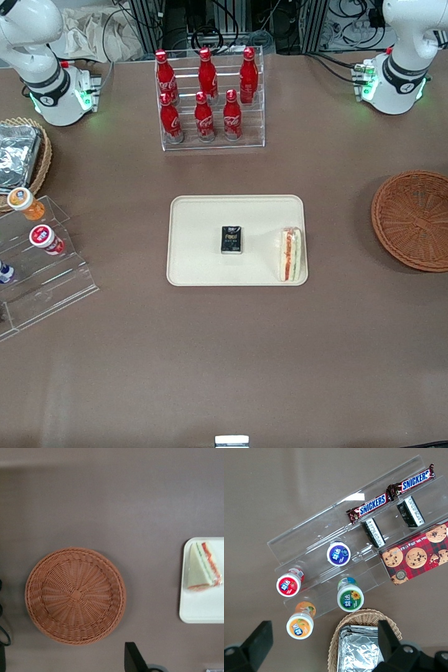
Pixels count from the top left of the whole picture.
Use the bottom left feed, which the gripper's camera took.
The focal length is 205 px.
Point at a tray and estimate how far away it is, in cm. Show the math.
Position in the image: (217, 604)
Endpoints: (219, 537), (219, 623)
Apparent size = 623 − 537 = 86 px
Actual size ≈ 27.0 cm
Distance from the camera = focal length × actual size / apparent size = 205 × 27.0 / 86 = 64.4 cm
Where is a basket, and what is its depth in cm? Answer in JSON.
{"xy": [75, 596], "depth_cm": 63.1}
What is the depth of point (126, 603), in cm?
64.6
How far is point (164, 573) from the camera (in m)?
0.626
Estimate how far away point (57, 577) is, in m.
0.623
